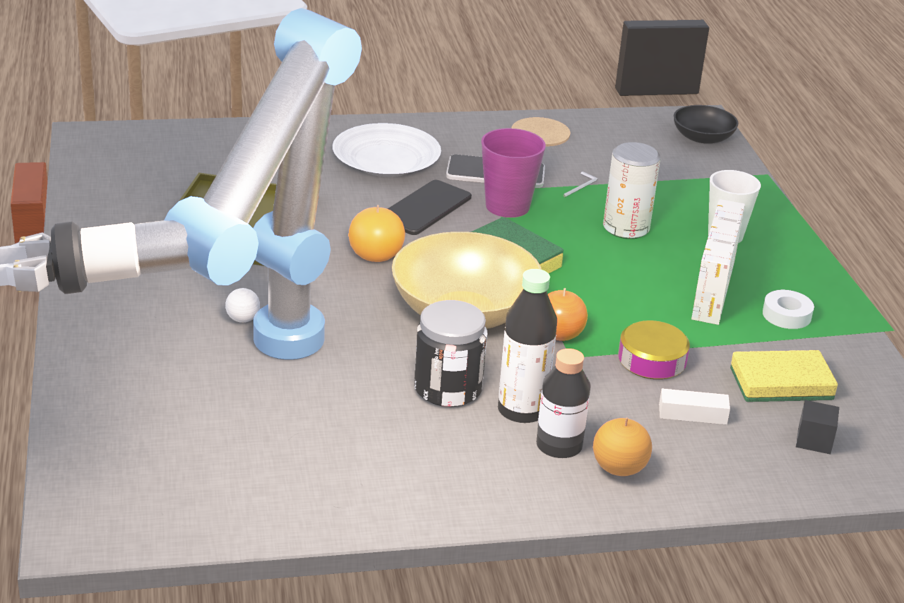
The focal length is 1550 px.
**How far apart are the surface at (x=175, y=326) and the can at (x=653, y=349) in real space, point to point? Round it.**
about 2 ft

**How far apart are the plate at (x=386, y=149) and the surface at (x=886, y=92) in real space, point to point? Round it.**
about 8 ft

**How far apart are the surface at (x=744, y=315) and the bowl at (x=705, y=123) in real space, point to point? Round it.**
about 2 ft

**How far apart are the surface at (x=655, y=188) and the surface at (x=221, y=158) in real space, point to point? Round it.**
about 2 ft

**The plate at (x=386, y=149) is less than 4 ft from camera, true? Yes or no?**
no

